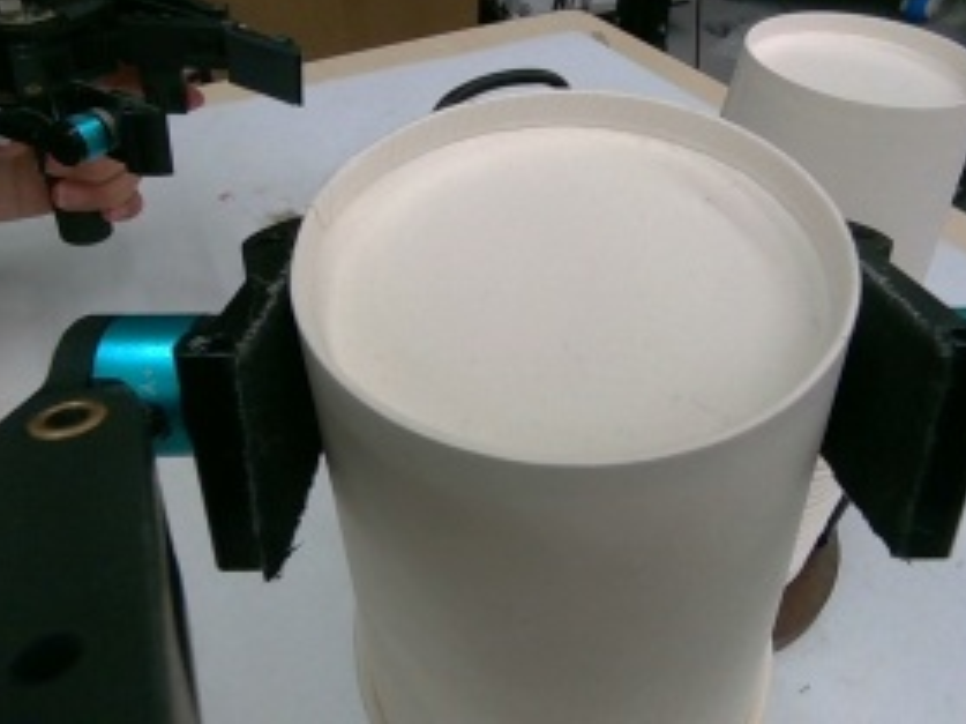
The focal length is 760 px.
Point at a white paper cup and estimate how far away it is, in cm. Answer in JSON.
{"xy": [569, 299], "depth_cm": 8.2}
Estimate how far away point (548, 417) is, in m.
0.072
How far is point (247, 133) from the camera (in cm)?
53.8
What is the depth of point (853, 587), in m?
0.280
